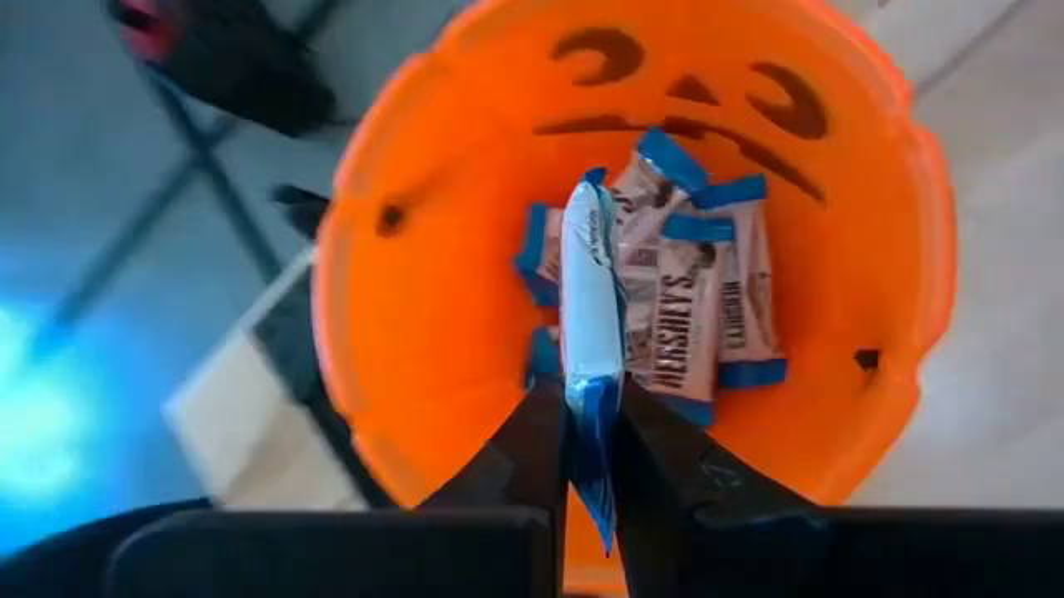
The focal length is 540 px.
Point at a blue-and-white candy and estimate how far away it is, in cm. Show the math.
Position in the image: (591, 318)
Edges: (562, 361), (624, 361)
Apparent size = 624 - 562 = 62 px
True size ≈ 1.1 cm
Depth = focal length * true size / apparent size = 540 * 1.1 / 62 = 9.6 cm
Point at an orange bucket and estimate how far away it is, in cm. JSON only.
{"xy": [434, 333], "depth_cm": 22.1}
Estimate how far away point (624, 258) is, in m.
0.246
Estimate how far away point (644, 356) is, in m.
0.251
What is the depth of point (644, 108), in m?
0.221
